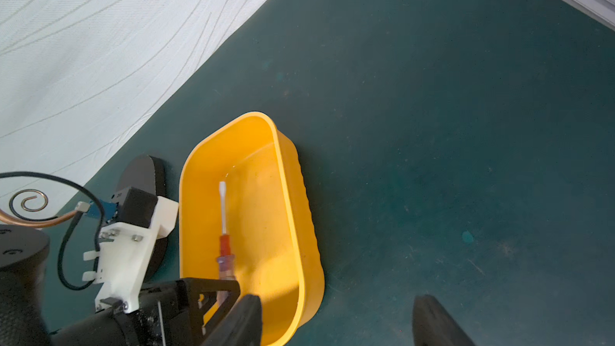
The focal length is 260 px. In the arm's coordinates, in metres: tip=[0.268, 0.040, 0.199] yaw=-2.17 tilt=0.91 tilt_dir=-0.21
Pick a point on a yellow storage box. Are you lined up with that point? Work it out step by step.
Yellow storage box: pixel (247, 154)
Going straight down, the gripper lands at: (412, 285)
Error right in the image ≈ -0.225 m
Error up in the image ≈ 0.165 m
Image right, in the arm's axes = (cos(yaw), sin(yaw)) = (cos(-2.17), sin(-2.17)) = (-0.564, -0.826)
Image up, in the arm's axes = (-sin(yaw), cos(yaw)) = (0.826, -0.564)
Move = error right × image right + error up × image up = -0.225 × (-0.564, -0.826) + 0.165 × (0.826, -0.564) = (0.263, 0.093) m
Goal = tip + move = (0.268, 0.040) + (0.263, 0.093) = (0.531, 0.133) m
Length of the move = √(0.263² + 0.093²) = 0.279 m
Lined up (within 0.02 m)? 0.279 ≥ 0.02, so no
